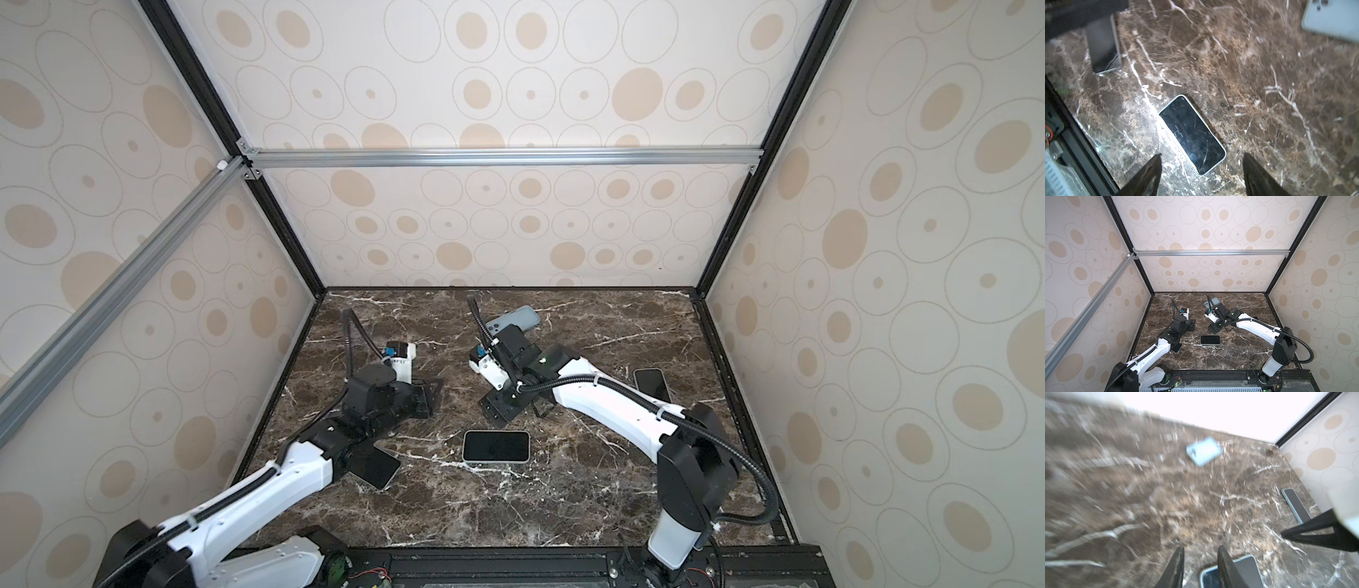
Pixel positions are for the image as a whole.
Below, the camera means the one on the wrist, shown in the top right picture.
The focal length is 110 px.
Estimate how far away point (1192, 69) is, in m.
0.235
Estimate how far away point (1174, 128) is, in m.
0.226
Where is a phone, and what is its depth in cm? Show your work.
Position in the image: (1192, 134)
Edges: (1168, 103), (1215, 166)
Size in pixels = √((1215 − 1168)² + (166 − 103)²) = 79 px
Actual size ≈ 15.1 cm
Distance = focal length × actual size / size in pixels = 110 × 15.1 / 79 = 21.0 cm
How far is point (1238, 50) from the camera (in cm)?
22.8
